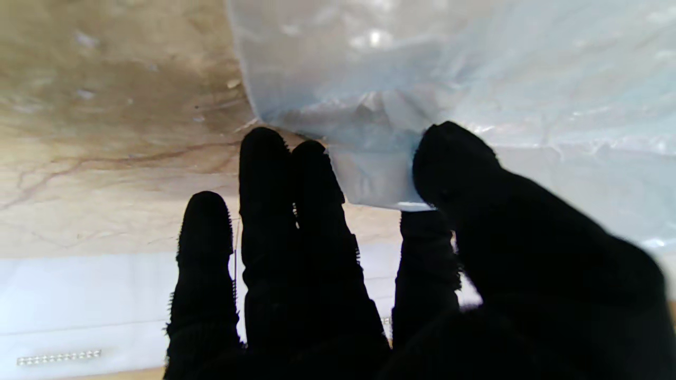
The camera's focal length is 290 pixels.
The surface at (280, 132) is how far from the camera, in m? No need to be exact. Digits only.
0.11
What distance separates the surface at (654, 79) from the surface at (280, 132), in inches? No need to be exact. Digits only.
5
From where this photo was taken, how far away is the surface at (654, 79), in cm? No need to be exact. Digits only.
9
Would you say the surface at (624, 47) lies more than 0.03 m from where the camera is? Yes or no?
Yes.
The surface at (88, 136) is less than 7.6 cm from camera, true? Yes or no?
No.
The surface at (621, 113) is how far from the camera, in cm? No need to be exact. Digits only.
10
